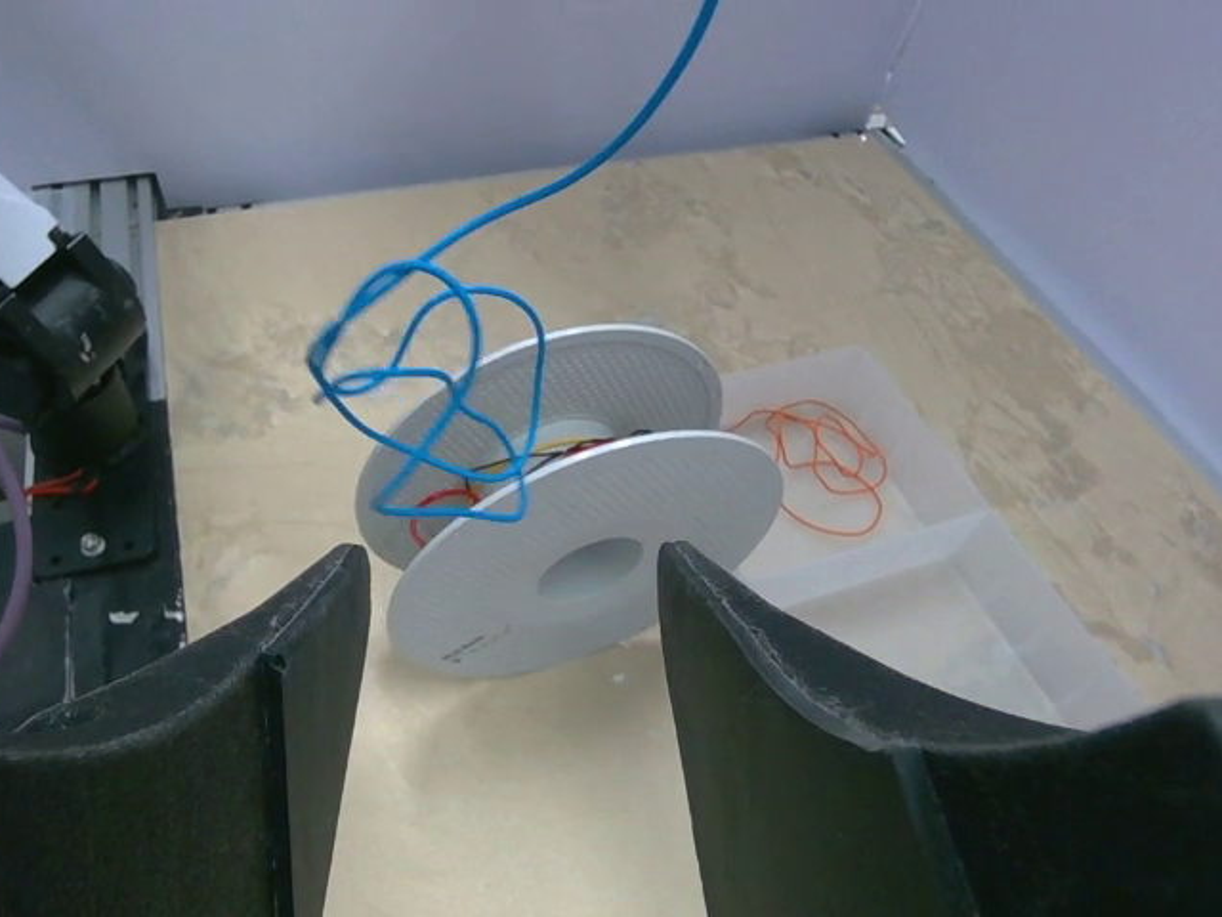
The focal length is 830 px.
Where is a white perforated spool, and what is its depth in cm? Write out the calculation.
Pixel: (659, 488)
Opposite edges: (392, 641), (776, 466)
Apparent size = √((776 - 392)² + (641 - 466)²) = 422 px
Actual size ≈ 19.1 cm
Depth = focal length × actual size / apparent size = 830 × 19.1 / 422 = 37.6 cm
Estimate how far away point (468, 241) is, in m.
0.698
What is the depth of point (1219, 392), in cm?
60.8
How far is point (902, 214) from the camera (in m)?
0.765
